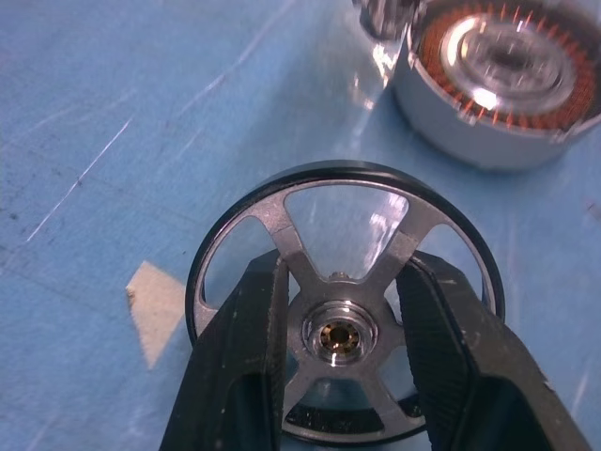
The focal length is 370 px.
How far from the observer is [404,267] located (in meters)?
0.09

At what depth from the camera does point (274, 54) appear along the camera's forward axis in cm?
18.4

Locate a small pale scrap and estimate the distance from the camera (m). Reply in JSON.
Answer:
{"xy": [154, 300], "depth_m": 0.131}

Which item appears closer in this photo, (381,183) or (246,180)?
(381,183)

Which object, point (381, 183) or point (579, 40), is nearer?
point (381, 183)

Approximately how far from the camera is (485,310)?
0.07 meters

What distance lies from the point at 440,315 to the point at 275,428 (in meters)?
0.04

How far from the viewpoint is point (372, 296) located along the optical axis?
0.291ft

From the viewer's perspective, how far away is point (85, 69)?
173mm

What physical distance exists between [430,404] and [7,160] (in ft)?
0.59

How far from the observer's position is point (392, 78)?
0.18 meters

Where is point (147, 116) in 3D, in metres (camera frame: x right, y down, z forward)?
(-0.068, -0.050, 0.163)

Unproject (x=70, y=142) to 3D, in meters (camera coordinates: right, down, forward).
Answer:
(-0.099, -0.037, 0.156)

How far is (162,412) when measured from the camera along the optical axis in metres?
0.12

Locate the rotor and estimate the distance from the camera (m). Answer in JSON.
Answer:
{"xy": [306, 270], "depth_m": 0.090}

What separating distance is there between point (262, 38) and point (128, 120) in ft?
0.27

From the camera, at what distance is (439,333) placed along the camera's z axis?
6.7cm

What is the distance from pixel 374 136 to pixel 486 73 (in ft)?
0.17

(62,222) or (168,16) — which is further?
(168,16)
